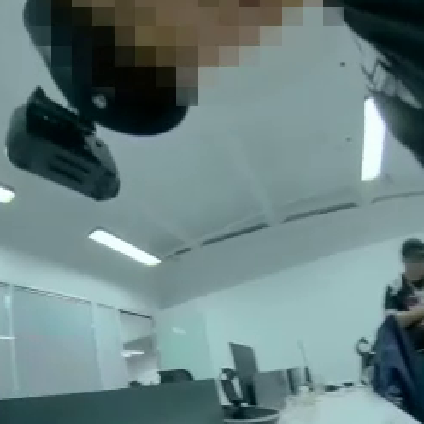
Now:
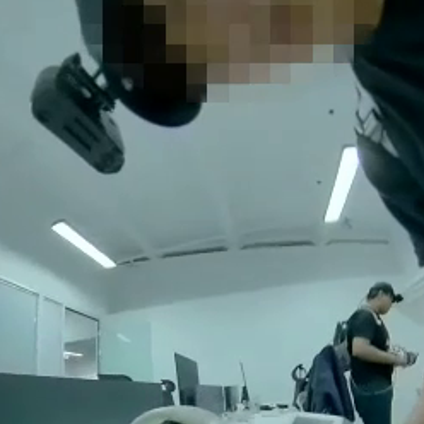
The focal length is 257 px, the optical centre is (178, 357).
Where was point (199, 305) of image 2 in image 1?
[248, 287]
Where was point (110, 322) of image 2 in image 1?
[163, 317]
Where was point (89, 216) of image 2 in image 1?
[124, 218]
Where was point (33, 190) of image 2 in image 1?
[66, 205]
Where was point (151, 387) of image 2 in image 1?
[200, 384]
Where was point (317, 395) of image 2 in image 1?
[383, 370]
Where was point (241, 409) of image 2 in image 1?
[305, 391]
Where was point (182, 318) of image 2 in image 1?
[232, 304]
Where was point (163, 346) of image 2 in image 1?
[218, 335]
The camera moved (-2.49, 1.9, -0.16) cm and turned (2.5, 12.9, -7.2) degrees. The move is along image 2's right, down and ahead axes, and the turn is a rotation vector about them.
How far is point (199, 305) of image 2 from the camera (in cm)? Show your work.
Match in image 1: (248, 287)
Lens distortion: small
With the camera's turn undone = (248, 287) rotated by (-2.5, -12.9, 7.2) degrees = (195, 307)
Shift in x = 195 - 199 = -4 px, too small to triangulate
Depth by eye ≈ 421.2 cm
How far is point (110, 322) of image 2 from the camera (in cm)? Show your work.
Match in image 1: (163, 317)
Lens distortion: small
With the camera's turn undone = (163, 317) rotated by (-2.5, -12.9, 7.2) degrees = (108, 322)
Shift in x = 108 - 110 = -2 px, too small to triangulate
Depth by eye ≈ 449.4 cm
